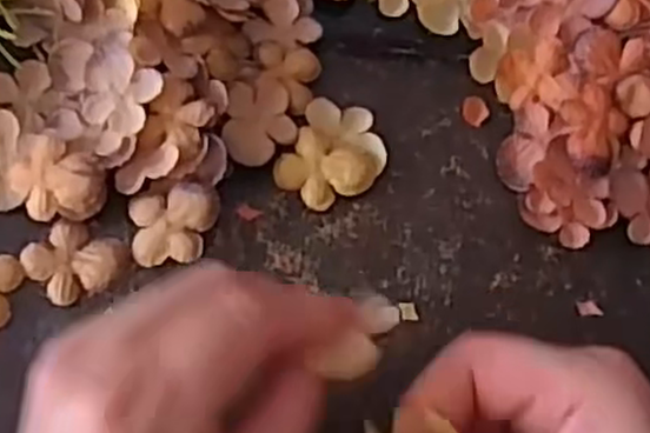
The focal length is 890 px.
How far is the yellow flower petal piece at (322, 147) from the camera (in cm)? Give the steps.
Edges: (365, 108), (307, 208)
Real size ≈ 4.7 cm
Apparent size = √((365 − 307)² + (208 − 108)²) = 116 px
Depth = focal length × real size ÷ apparent size = 890 × 4.7 ÷ 116 = 36.1 cm
